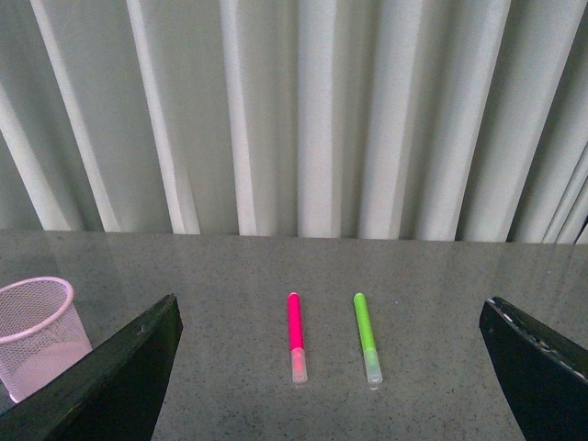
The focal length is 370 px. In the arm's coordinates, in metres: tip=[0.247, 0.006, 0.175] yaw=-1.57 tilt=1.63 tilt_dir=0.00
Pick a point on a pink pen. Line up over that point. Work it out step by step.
Pink pen: pixel (297, 337)
Going straight down, the gripper lands: below the picture
Offset right in the picture ≈ -0.012 m
Offset up in the picture ≈ 0.245 m
Picture right, in the arm's axes = (cos(yaw), sin(yaw)) = (cos(-1.57), sin(-1.57)) = (0.001, -1.000)
Picture up, in the arm's axes = (-sin(yaw), cos(yaw)) = (1.000, 0.001)
Move = offset right × picture right + offset up × picture up = -0.012 × (0.001, -1.000) + 0.245 × (1.000, 0.001) = (0.245, 0.012) m
New position = tip + move = (0.247, 0.006) + (0.245, 0.012) = (0.492, 0.018) m
Distance to move = √(0.245² + 0.012²) = 0.245 m
Already lined up (within 0.02 m)? 0.245 ≥ 0.02, so no
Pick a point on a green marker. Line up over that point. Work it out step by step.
Green marker: pixel (368, 344)
Going straight down, the gripper lands: below the picture
Offset right in the picture ≈ 0.071 m
Offset up in the picture ≈ 0.236 m
Picture right, in the arm's axes = (cos(yaw), sin(yaw)) = (cos(-1.57), sin(-1.57)) = (0.001, -1.000)
Picture up, in the arm's axes = (-sin(yaw), cos(yaw)) = (1.000, 0.001)
Move = offset right × picture right + offset up × picture up = 0.071 × (0.001, -1.000) + 0.236 × (1.000, 0.001) = (0.236, -0.071) m
New position = tip + move = (0.247, 0.006) + (0.236, -0.071) = (0.483, -0.065) m
Distance to move = √(0.236² + (-0.071)²) = 0.246 m
Already lined up (within 0.02 m)? 0.246 ≥ 0.02, so no
